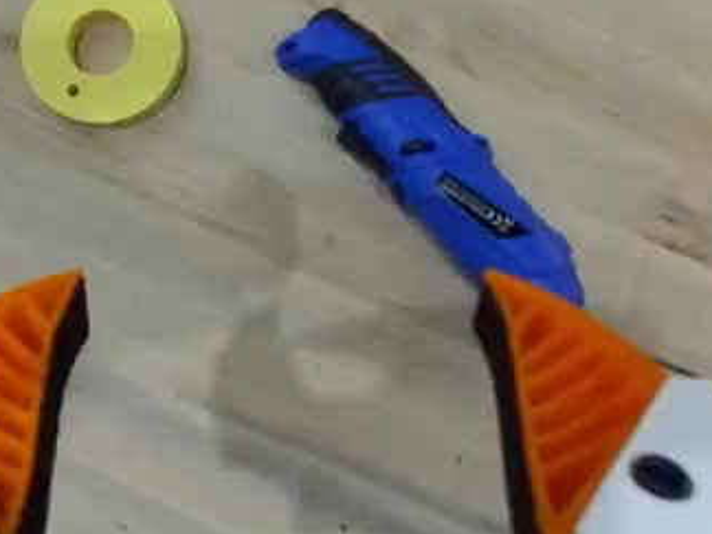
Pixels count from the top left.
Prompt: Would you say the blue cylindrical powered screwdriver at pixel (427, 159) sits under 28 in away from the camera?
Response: yes

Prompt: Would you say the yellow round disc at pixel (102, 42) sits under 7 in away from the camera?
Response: no

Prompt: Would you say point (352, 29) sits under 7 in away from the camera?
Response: no

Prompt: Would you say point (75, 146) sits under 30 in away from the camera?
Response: yes

